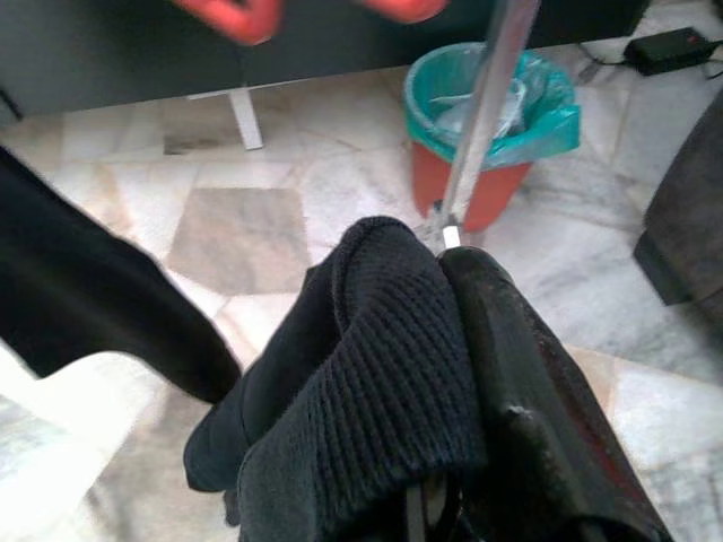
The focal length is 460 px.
[request] Please report the distance between the lens and the surface at (379, 232). Measure in inches. Reply in plain English.
[reply] Roughly 3.3 inches.
[request] Checking: how far is the surface at (681, 366) from my camera right now, in inches? Reply in plain English.
[reply] It's 30.5 inches away.
[request] Is the bunched knit cloth near (362, 383) located more distant from the camera compared to the surface at (606, 255)? Yes or no?
[reply] no
[request] Length of the straight line joining the bunched knit cloth near (362, 383) and the surface at (627, 328), in inches? Reply in plain English.
[reply] Estimated: 35.1 inches.
[request] Does the surface at (627, 328) lie farther from the camera than the surface at (608, 183)? Yes or no?
[reply] no
[request] Distance from the surface at (379, 232) to the surface at (681, 366), in inches? Reply in plain English.
[reply] Around 35.2 inches, point to point.
[request] Guess how far the surface at (210, 93) is from the lens. Measure in inches. Reply in plain English.
[reply] The surface at (210, 93) sits about 31.7 inches away.
[request] Please report the distance between the lens and the surface at (643, 130). Measure in inches. Reply in plain English.
[reply] Around 40.8 inches.
